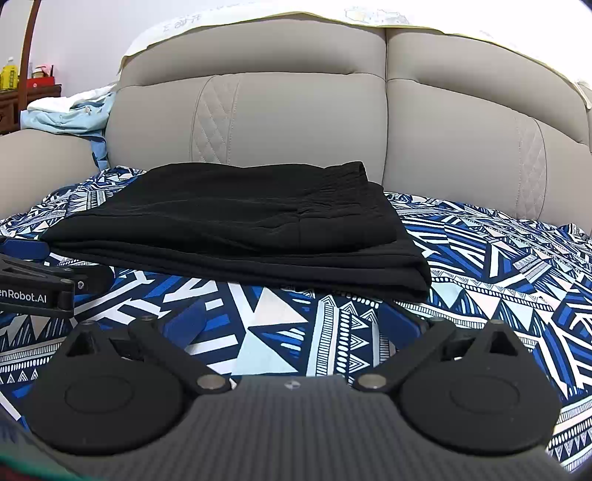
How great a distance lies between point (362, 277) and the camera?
16.7 cm

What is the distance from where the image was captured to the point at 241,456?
3.5 cm

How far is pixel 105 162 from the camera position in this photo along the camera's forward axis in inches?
21.02

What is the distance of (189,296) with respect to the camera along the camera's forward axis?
163 millimetres

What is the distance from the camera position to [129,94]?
0.542 metres

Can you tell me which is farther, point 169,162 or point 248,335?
point 169,162

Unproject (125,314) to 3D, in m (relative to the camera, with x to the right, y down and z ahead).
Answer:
(-0.101, 0.047, 0.138)

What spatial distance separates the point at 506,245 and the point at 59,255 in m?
0.463

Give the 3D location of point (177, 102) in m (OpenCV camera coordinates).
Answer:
(-0.248, -0.283, 0.500)

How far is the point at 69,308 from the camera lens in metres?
0.098

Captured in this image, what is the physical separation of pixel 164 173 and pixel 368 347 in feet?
1.010

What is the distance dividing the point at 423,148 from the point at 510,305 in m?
0.380

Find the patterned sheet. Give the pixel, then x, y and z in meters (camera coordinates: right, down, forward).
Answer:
(481, 266), at (0.165, 0.027, 0.201)

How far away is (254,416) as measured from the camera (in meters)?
0.046

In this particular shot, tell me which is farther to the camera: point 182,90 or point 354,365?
point 182,90

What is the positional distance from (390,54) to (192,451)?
0.652 m

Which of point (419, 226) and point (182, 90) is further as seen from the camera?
point (182, 90)

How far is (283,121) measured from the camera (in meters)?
0.473
